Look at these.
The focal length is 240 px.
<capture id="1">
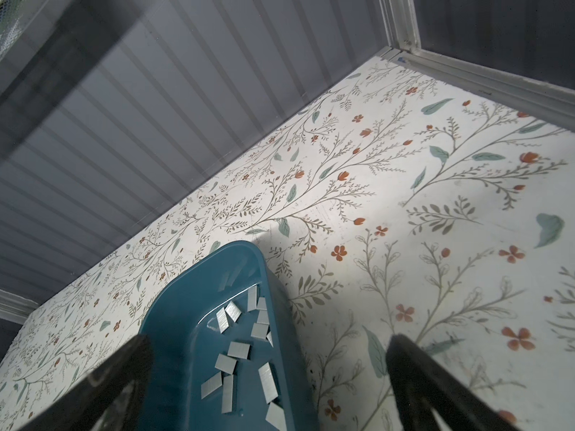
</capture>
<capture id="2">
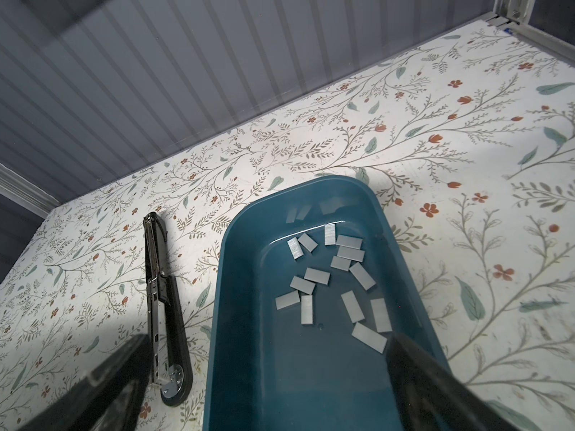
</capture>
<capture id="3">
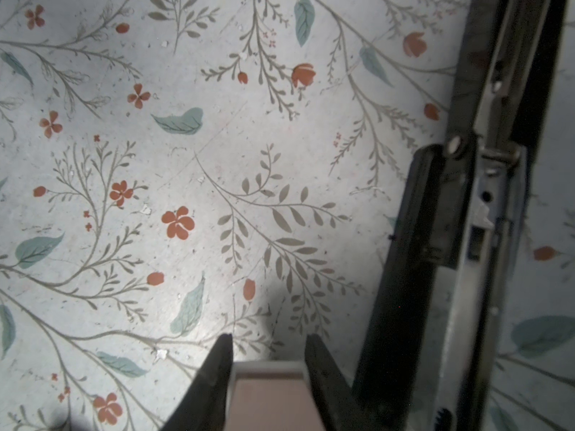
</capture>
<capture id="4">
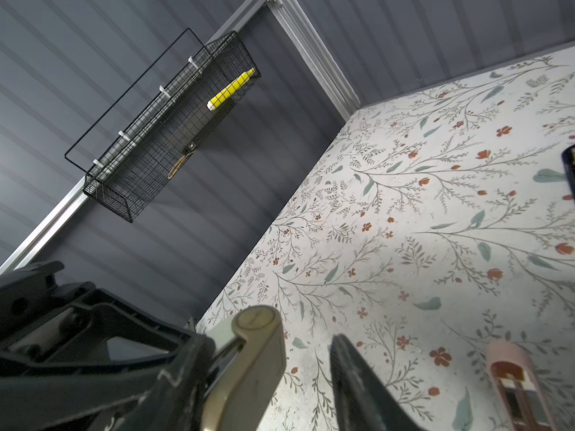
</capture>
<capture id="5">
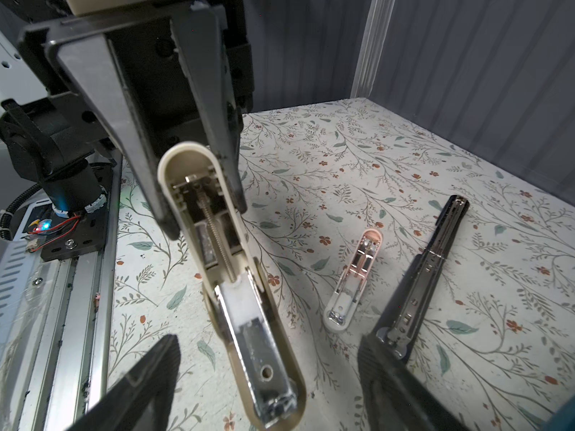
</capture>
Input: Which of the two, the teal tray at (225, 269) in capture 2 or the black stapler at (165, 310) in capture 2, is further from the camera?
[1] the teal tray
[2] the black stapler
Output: [2]
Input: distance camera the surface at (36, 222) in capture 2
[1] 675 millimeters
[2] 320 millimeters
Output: [1]
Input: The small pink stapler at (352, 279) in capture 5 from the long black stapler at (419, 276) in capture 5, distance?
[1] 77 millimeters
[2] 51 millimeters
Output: [1]
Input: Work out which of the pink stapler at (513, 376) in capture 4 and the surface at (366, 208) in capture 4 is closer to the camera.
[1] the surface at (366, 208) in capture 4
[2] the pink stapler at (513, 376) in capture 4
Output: [2]
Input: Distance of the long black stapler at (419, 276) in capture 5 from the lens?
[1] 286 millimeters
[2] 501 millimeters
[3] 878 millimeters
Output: [1]
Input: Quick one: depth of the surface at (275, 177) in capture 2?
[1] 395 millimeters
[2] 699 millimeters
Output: [1]
